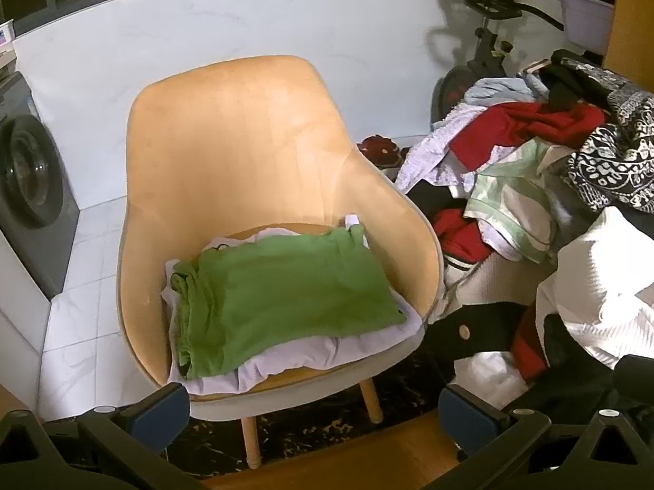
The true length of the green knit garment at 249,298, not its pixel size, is 36.6cm.
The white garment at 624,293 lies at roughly 33.6cm from the camera.
